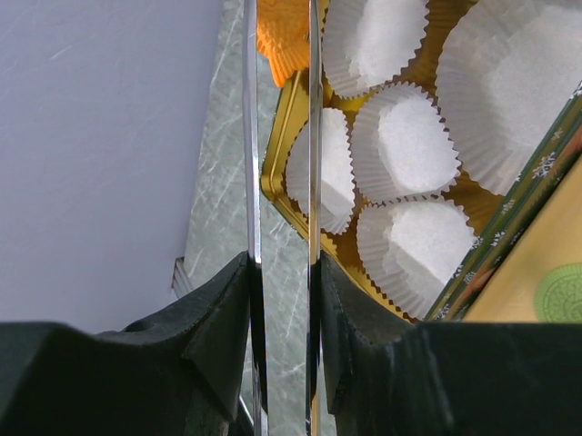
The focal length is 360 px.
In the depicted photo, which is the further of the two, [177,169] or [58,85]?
[177,169]

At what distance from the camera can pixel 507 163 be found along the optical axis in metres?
0.16

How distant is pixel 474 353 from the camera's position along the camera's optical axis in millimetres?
31

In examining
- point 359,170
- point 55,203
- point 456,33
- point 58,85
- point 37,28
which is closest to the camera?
point 456,33

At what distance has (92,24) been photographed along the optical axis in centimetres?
38.5

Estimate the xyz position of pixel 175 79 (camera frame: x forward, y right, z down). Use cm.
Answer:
(46.4, -16.0, -17.9)

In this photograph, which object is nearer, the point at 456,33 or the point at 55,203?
the point at 456,33

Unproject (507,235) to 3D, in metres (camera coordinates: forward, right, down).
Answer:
(0.156, 0.092, 0.009)

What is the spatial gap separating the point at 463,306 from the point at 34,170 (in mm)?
500

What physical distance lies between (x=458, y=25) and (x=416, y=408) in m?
0.19

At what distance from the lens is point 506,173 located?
0.16 m

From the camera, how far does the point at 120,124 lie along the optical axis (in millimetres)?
463

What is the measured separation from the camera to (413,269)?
0.754 ft

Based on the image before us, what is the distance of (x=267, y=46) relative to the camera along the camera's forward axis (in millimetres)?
166

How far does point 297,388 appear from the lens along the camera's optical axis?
37.6 cm

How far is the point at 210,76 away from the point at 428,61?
360mm

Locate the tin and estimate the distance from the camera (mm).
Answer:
[514, 204], 142 mm

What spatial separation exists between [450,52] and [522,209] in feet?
0.28
